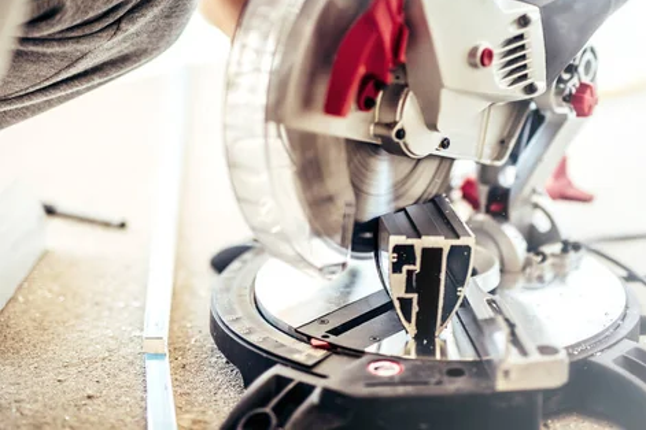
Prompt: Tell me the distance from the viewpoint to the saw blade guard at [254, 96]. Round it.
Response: 37 inches

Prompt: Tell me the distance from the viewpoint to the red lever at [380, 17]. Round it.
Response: 37 inches

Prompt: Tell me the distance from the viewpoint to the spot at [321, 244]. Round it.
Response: 39 inches

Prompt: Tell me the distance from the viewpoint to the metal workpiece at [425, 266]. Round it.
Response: 40 inches

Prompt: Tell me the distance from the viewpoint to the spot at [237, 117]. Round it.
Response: 37 inches

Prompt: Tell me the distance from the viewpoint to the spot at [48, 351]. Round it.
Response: 46 inches

